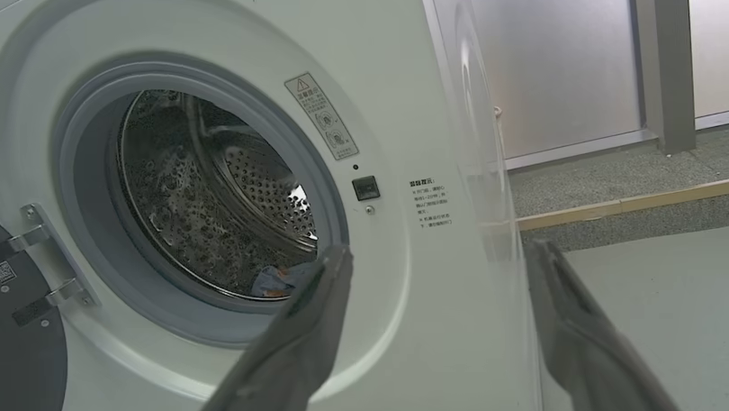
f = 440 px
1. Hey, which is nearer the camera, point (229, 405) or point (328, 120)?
Point (229, 405)
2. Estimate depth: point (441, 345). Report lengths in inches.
17.8 inches
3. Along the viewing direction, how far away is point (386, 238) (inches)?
17.2 inches
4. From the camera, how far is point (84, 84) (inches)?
18.4 inches
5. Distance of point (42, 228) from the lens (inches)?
21.9 inches
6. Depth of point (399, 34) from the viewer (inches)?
13.3 inches
